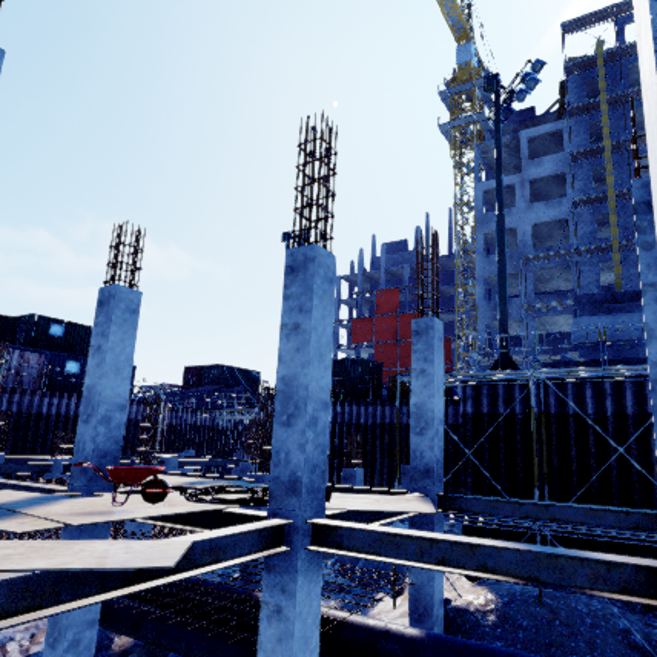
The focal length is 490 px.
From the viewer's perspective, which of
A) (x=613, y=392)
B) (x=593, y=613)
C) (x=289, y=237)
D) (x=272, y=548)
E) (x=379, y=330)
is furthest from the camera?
(x=379, y=330)

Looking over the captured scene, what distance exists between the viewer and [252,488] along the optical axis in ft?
29.8

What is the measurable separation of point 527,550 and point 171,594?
28.8 feet

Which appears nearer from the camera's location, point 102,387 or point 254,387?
point 102,387

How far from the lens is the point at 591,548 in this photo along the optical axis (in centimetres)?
1270

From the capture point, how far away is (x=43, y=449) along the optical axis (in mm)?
28361

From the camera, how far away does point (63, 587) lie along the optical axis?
4.53 m

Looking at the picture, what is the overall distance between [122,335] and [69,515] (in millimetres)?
4639

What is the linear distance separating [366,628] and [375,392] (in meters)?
21.1

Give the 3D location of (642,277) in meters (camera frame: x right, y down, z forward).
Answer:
(3.45, -0.56, 5.11)

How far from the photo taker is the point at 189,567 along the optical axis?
564cm

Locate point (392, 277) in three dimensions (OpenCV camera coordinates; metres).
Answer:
(10.49, -8.19, 77.87)

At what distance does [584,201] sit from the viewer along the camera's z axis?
36442 mm

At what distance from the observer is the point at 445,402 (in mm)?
24111

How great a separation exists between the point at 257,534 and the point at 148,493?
7.07 ft

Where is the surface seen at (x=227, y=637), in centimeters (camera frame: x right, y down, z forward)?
(-193, 609, 979)

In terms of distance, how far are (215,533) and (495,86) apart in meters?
18.2

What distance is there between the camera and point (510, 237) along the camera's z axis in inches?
1703

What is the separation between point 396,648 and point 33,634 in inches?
433

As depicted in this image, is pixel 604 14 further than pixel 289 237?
Yes

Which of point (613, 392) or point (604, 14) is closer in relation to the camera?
point (613, 392)

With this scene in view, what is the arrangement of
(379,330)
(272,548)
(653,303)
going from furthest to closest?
1. (379,330)
2. (272,548)
3. (653,303)

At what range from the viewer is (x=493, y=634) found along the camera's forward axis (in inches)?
438
